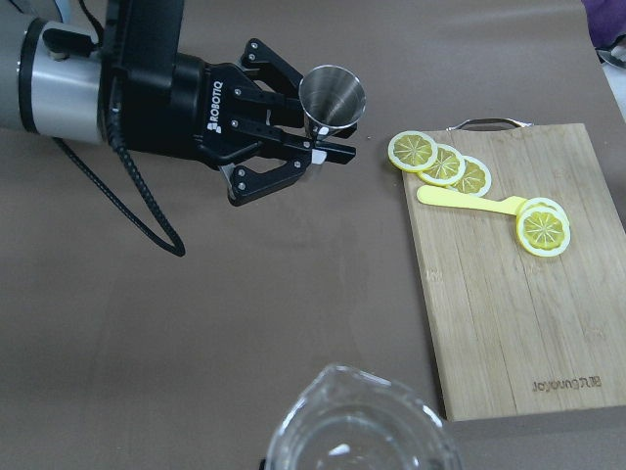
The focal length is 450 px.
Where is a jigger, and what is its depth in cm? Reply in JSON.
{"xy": [331, 92], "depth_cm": 33.7}
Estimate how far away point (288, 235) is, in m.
0.514
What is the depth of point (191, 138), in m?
0.314
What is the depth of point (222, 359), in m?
0.457
